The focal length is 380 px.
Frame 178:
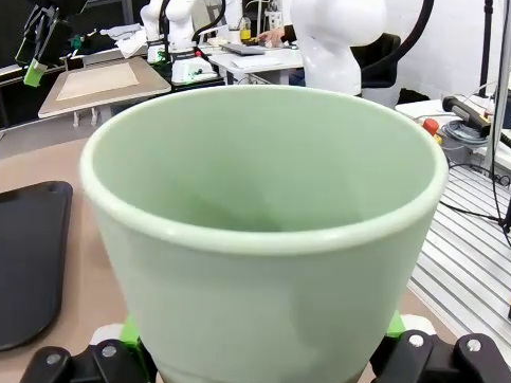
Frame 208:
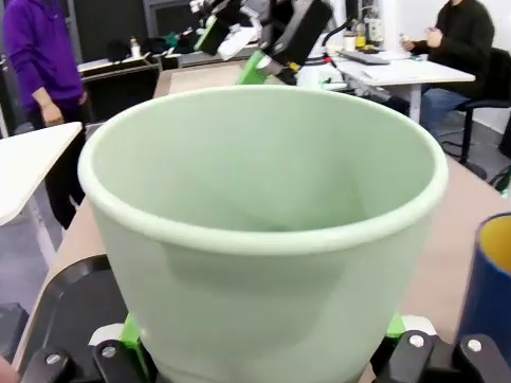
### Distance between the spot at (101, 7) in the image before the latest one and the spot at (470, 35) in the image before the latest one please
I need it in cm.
392

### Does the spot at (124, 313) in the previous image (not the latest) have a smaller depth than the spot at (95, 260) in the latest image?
Yes

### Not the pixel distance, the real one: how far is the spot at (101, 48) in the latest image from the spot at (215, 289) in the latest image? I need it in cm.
491

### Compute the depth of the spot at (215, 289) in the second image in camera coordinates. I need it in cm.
6

